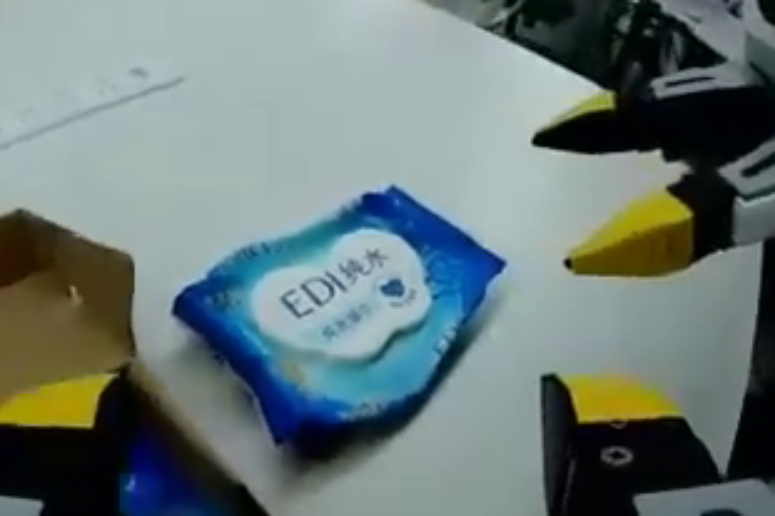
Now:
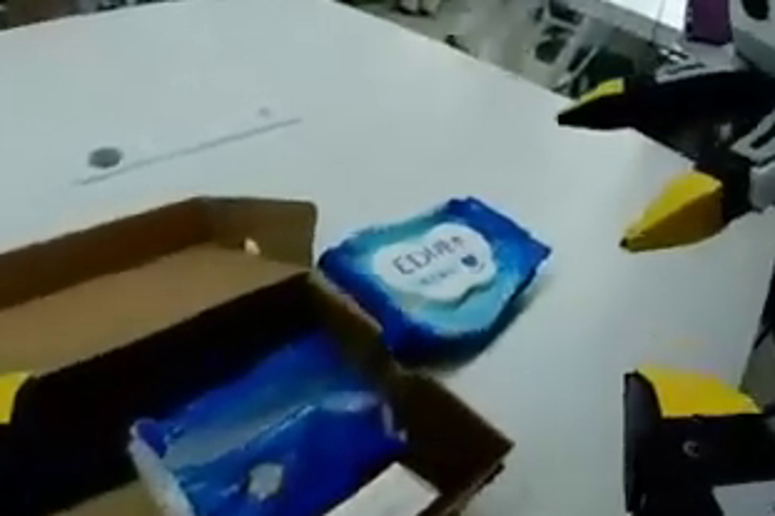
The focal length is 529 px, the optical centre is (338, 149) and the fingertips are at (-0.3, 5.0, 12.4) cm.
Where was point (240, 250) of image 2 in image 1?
[65, 297]
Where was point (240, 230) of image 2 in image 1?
[64, 266]
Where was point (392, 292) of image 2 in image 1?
[279, 353]
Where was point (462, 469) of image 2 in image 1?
out of view
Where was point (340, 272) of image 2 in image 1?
[205, 326]
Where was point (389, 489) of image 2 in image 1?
out of view
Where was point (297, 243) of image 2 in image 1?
[116, 308]
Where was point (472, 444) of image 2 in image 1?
out of view
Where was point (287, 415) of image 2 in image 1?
out of view
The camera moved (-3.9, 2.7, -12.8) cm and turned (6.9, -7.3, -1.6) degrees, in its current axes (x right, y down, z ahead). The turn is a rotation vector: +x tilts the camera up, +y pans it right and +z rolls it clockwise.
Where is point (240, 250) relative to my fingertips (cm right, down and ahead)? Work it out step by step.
Same point in image 1: (65, 297)
Lens distortion: too large to triangulate
Depth: about 36.9 cm
Right of the camera: about -7.0 cm
Down from the camera: about 7.2 cm
Offset = (right, down, depth) - fingertips = (-7.0, 7.2, 36.9) - (-0.3, 5.0, 12.4) = (-6.7, 2.2, 24.5) cm
Between the fingers? no
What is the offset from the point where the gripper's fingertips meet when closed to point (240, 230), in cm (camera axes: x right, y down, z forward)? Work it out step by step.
Same point in image 1: (64, 266)
Lens distortion: too large to triangulate
Depth: about 37.2 cm
Right of the camera: about -7.1 cm
Down from the camera: about 5.8 cm
Offset = (right, down, depth) - fingertips = (-7.1, 5.8, 37.2) - (-0.3, 5.0, 12.4) = (-6.8, 0.8, 24.8) cm
Between the fingers? no
